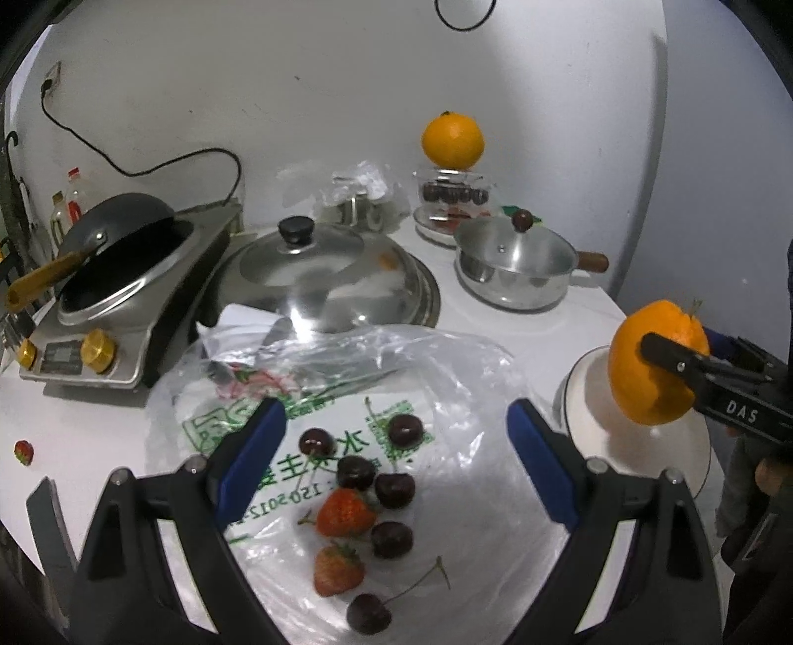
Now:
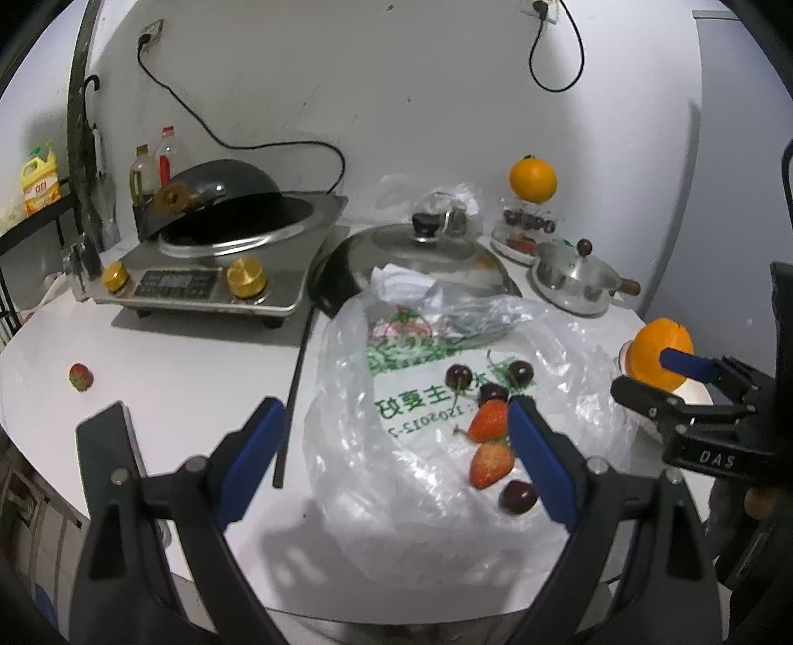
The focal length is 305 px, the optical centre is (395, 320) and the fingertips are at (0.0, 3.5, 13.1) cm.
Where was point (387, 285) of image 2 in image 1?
[220, 339]
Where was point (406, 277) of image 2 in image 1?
[240, 327]
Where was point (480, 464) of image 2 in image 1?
[317, 576]
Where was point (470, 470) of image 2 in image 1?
[314, 575]
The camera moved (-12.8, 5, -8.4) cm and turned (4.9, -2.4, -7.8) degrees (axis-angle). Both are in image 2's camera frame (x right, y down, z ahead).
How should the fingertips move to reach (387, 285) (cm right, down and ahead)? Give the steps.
In image 1: (220, 339)
Lens distortion: too large to triangulate
Depth by eye: about 30.7 cm
Right of the camera = (x - centre x) * depth / focal length = (387 - 395) * 30.7 / 305 = -0.8 cm
Down from the camera = (y - centre y) * depth / focal length = (285 - 320) * 30.7 / 305 = -3.5 cm
From the fingertips = (right, down, depth) - fingertips = (-0.8, -3.5, 30.7) - (0.0, 3.5, 13.1) = (-0.8, -7.0, 17.6) cm
Between the fingers? no
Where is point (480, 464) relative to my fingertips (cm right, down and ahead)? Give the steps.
In image 1: (317, 576)
Lens distortion: too large to triangulate
Depth by eye: about 20.3 cm
Right of the camera: about 6.4 cm
Down from the camera: about 10.8 cm
From the fingertips = (right, down, depth) - fingertips = (6.4, 10.8, 20.3) - (0.0, 3.5, 13.1) = (6.4, 7.3, 7.2) cm
Between the fingers? no
